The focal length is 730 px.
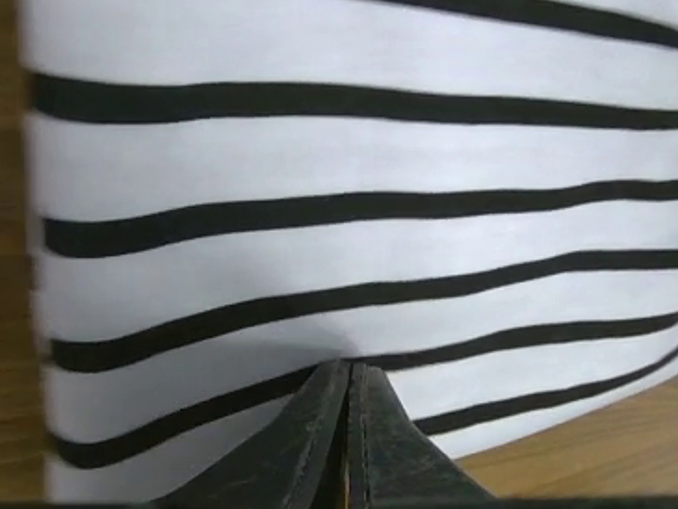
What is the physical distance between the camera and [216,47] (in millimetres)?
109

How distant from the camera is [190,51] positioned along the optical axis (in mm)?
107

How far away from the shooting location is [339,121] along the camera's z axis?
12.6cm

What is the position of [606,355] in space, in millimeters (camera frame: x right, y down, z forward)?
(80, 30, 213)

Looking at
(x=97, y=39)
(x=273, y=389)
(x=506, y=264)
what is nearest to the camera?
(x=97, y=39)

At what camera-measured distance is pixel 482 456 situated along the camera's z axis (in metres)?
0.22

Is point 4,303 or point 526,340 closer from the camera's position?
point 4,303

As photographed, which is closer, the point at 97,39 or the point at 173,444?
the point at 97,39

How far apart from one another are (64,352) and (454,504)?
102 millimetres

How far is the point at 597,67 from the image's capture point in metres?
0.15

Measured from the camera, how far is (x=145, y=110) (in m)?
0.11

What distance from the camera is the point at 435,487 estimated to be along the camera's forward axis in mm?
81

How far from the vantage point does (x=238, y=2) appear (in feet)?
0.35

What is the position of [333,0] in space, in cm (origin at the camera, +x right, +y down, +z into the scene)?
(-0.1, -3.9, 11.5)

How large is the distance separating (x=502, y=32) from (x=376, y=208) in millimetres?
40

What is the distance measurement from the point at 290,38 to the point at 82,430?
0.08 metres

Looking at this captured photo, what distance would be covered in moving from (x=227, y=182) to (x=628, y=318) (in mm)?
139

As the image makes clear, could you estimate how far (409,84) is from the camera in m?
0.13

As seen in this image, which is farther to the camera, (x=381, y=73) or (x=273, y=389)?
(x=273, y=389)

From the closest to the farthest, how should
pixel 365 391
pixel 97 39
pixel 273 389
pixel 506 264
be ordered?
pixel 97 39, pixel 365 391, pixel 273 389, pixel 506 264

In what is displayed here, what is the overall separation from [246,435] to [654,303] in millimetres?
132

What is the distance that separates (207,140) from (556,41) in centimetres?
7.3

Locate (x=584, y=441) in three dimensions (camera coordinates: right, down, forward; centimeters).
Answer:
(9.1, 6.9, 26.1)
